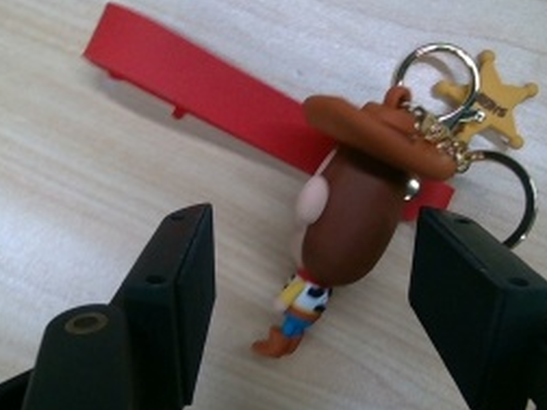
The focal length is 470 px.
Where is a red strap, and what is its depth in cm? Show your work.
Location: (146, 57)
Endpoints: (197, 116), (227, 63)
Apparent span = sqrt((227 - 197)^2 + (116 - 63)^2) = 61 px
Physical span ≈ 1.6 cm
Distance from the camera = focal length * physical span / apparent span = 470 * 1.6 / 61 = 12.3 cm
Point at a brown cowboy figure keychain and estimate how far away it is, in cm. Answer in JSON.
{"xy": [402, 144], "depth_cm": 8.5}
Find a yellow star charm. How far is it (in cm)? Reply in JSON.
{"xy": [500, 96], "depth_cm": 13.9}
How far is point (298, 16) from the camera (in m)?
0.138
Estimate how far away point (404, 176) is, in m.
0.101
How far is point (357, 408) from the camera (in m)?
0.141
